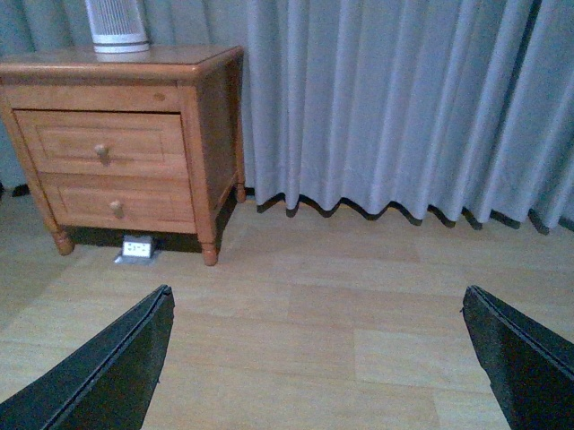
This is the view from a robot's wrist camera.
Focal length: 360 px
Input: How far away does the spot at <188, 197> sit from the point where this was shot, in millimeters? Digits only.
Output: 805
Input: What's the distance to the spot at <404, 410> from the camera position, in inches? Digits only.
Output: 24.3
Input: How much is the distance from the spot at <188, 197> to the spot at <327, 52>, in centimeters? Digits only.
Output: 49.3
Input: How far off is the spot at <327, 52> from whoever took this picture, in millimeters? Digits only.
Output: 882
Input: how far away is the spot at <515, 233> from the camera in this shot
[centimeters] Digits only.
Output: 110.1
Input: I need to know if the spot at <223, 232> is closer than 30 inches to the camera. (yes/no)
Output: no
